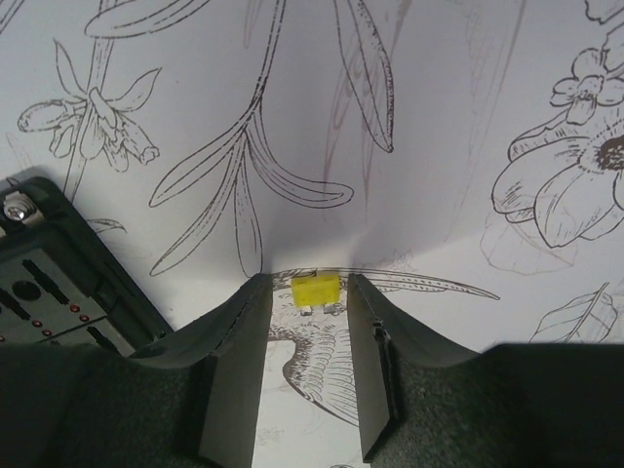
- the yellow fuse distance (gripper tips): 1 centimeter
